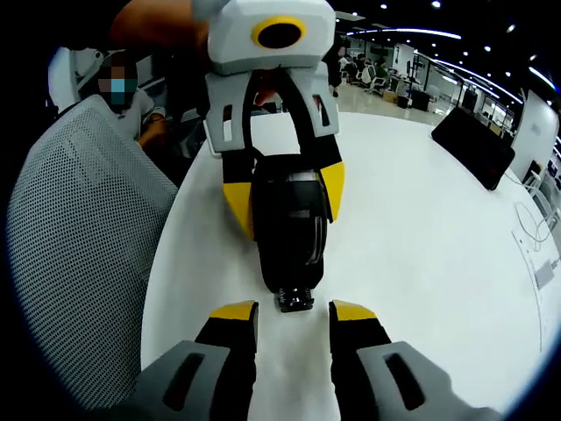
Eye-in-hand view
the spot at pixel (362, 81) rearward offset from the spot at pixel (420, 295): 3.62 m
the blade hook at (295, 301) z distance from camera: 0.12 m
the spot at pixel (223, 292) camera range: 0.14 m
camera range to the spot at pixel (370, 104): 2.98 m
